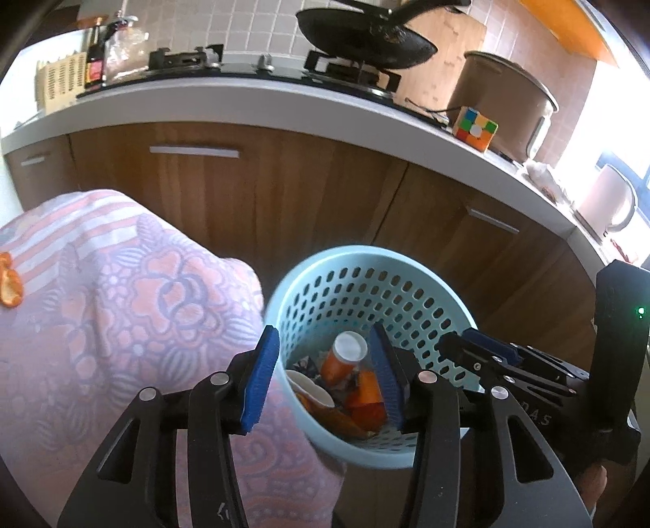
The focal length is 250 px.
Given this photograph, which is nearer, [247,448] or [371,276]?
[247,448]

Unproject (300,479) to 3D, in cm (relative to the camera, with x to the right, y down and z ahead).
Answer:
(-1.5, 13.1, 11.3)

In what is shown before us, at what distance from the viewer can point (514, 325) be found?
574mm

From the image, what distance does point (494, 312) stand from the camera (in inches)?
23.48

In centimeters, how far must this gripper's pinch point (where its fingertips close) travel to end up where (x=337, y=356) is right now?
25.7

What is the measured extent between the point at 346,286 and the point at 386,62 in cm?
44.0

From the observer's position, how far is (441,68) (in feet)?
1.78

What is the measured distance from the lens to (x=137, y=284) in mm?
158

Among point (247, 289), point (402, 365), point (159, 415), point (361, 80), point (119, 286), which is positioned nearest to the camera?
point (159, 415)

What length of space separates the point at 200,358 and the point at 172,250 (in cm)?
10.4

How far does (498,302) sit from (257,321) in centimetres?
64.4

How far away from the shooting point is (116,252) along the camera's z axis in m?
0.17

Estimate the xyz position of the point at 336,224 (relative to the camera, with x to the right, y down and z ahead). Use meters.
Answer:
(0.018, -0.071, 0.396)

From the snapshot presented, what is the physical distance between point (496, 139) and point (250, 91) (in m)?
0.52

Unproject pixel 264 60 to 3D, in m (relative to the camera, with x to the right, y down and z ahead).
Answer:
(-0.095, -0.328, 0.283)

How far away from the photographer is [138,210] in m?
0.21

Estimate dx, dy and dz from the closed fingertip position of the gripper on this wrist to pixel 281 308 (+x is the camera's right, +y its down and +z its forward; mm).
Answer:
(-43, 4, 112)

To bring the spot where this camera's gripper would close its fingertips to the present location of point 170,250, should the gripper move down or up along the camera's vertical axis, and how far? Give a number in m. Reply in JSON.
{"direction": "up", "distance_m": 0.051}

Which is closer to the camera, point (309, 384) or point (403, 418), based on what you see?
point (403, 418)

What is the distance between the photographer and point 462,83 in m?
0.41

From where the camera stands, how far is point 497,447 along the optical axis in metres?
0.04

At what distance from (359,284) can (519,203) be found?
12.48 inches

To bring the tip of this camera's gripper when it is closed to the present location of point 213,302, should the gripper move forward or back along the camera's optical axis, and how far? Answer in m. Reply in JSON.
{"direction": "forward", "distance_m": 0.047}

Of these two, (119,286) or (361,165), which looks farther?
(361,165)

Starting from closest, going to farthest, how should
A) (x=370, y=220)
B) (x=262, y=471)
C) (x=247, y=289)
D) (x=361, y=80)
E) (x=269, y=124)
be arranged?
(x=262, y=471)
(x=247, y=289)
(x=269, y=124)
(x=370, y=220)
(x=361, y=80)

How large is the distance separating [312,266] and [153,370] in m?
0.20

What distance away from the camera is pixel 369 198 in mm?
358
